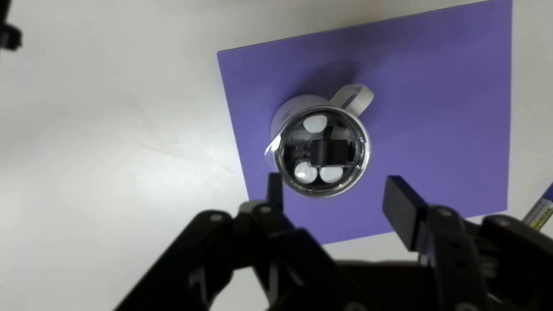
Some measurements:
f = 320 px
distance camera the lid at (321, 151)
A: 14.0 centimeters
B: 41.4 centimeters
C: 20.1 centimeters
D: 28.8 centimeters
D
Pixel (7, 252) closer than pixel (137, 28)?
A: No
B: Yes
A
How far is pixel (55, 197) from where the picture was taken?
A: 4.2 centimeters
B: 8.7 centimeters
C: 18.2 centimeters
D: 38.0 centimeters
D
Give me the depth of pixel (246, 101).
A: 160.5 centimeters
B: 17.0 centimeters
C: 36.0 centimeters
D: 76.0 centimeters
C
Measure how far pixel (55, 197) and the lid at (321, 151) are from each other.
A: 32.4 centimeters
B: 14.7 centimeters
A
Judging from the image, how far is pixel (297, 48) from pixel (7, 252)?
A: 43.4 centimeters
B: 87.0 centimeters
A
What's the depth of pixel (297, 48) in this frame?
A: 52.2 centimeters
B: 23.1 centimeters
C: 34.7 centimeters
D: 15.3 centimeters
C
From the camera, how far is pixel (348, 37)?
A: 130.5 centimeters
B: 17.9 centimeters
C: 34.7 centimeters
D: 67.3 centimeters
C
